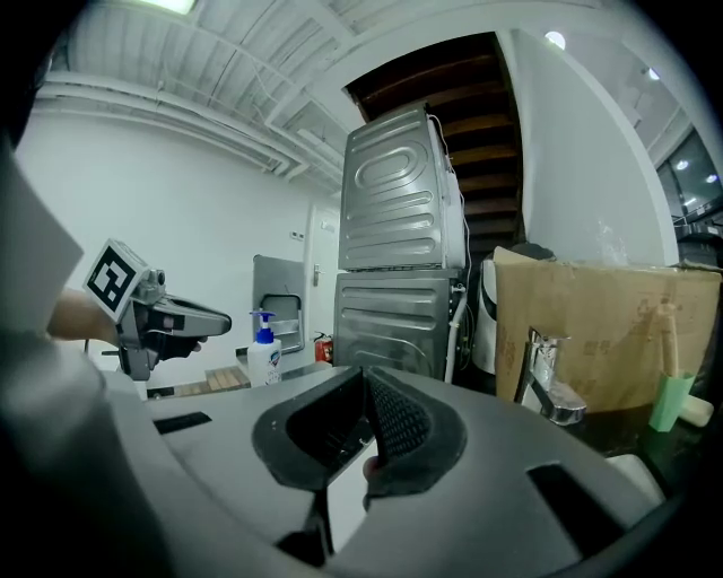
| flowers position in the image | no flowers in view |
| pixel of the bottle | (262, 351) |
